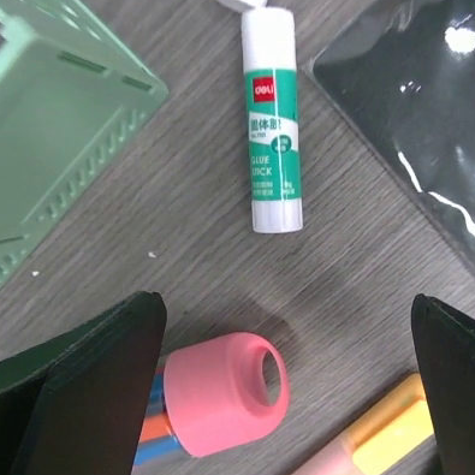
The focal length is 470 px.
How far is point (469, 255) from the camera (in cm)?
19.0
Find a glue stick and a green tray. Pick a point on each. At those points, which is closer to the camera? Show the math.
Glue stick: at (267, 27), depth ≈ 16.7 cm
Green tray: at (3, 159), depth ≈ 13.5 cm
Depths: 13.5 < 16.7
Answer: green tray
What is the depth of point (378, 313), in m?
0.199
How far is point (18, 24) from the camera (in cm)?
10.5
